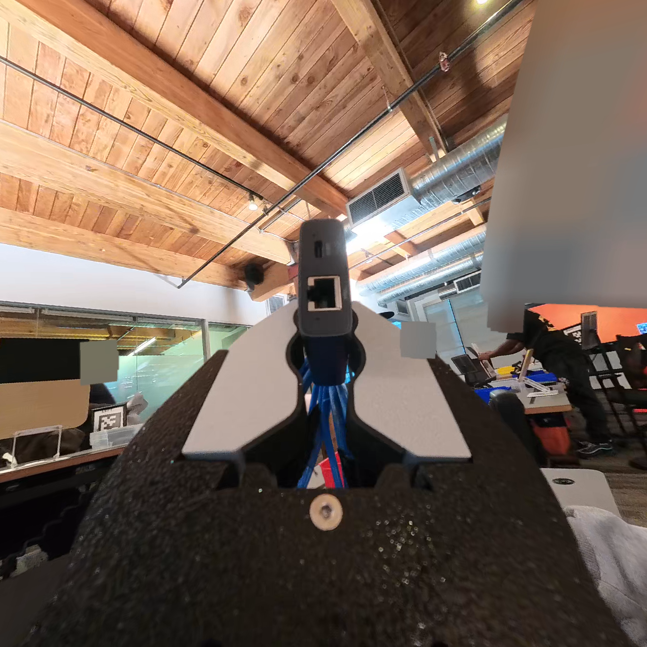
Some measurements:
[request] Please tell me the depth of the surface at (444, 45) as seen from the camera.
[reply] 217.4 centimeters
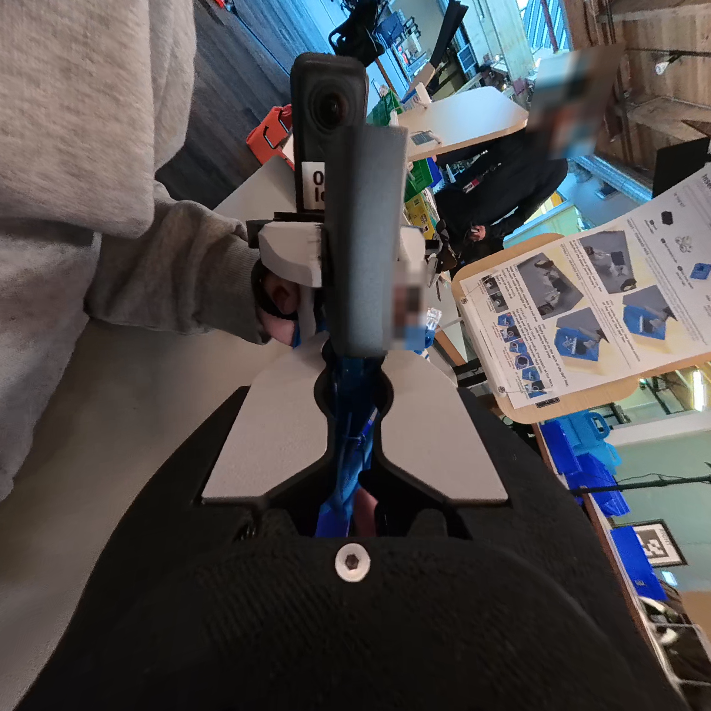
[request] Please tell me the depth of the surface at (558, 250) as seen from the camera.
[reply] 58.1 centimeters
